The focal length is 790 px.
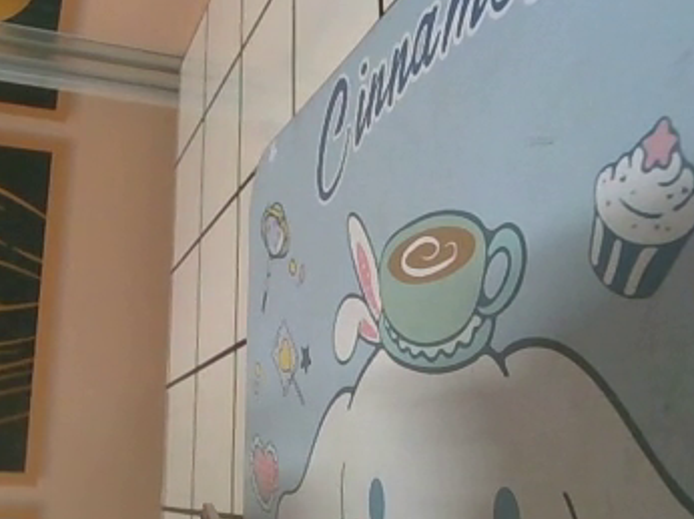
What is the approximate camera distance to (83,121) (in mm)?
769

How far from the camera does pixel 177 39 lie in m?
0.759

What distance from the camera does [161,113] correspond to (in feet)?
2.635

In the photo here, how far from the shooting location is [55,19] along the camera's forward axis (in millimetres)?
726

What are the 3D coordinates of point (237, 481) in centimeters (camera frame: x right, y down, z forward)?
(-6.2, 12.7, 44.2)

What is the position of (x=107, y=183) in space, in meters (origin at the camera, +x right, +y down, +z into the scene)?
(-0.236, -0.075, 0.762)

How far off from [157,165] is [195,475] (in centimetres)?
36.2

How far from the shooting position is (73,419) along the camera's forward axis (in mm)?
688

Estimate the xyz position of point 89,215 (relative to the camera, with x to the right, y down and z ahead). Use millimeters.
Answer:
(-249, -43, 747)

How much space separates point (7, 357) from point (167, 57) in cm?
33.8

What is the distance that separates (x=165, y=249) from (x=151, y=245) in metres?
0.030

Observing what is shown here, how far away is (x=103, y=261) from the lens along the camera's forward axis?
73.9cm

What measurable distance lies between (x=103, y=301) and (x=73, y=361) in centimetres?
6.4

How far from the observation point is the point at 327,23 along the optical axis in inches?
15.18

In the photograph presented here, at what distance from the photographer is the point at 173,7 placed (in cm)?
71.5

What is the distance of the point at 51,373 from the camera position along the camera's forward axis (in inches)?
27.25
